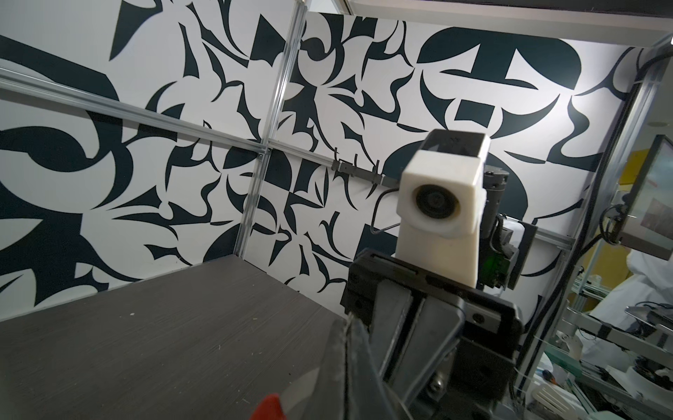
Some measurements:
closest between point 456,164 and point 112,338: point 456,164
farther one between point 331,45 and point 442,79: point 331,45
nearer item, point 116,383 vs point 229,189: point 116,383
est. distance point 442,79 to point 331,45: 41 cm
